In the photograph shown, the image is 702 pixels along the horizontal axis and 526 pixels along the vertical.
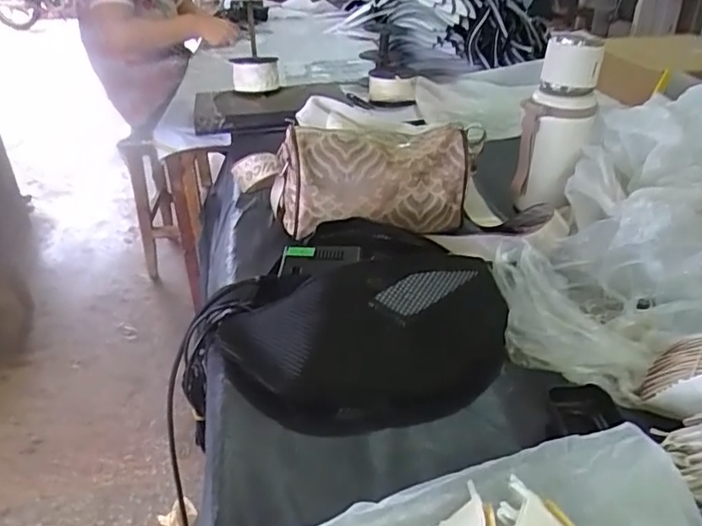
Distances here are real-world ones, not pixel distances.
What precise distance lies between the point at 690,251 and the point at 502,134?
56.3cm

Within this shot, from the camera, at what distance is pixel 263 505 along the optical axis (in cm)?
39.6

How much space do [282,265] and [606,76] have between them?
0.931 metres

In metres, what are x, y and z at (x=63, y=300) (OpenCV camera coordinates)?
(-0.945, 0.123, 1.884)

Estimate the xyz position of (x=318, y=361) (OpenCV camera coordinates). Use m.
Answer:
(-0.028, 0.084, 0.492)

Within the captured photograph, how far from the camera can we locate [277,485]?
1.342ft

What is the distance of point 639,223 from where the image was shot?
21.33 inches

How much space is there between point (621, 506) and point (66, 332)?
5.540 ft

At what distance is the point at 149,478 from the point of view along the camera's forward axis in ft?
4.115

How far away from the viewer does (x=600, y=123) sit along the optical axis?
0.722 metres

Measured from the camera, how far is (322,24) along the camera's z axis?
1652mm

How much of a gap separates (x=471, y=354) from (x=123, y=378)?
124.4 centimetres

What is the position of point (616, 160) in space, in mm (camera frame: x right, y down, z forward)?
(321, -124, 694)

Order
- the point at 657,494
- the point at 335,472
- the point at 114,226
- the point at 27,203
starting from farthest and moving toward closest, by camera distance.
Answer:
1. the point at 27,203
2. the point at 114,226
3. the point at 335,472
4. the point at 657,494

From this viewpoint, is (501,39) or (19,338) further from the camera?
(19,338)

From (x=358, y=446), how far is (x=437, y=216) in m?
0.345

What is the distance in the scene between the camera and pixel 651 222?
1.752ft

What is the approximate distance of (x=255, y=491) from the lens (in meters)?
0.401

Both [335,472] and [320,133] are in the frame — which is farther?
[320,133]

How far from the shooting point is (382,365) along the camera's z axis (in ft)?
1.627

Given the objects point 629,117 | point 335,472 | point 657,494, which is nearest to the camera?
point 657,494

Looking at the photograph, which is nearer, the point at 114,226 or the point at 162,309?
the point at 162,309

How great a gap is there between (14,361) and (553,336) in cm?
157.3
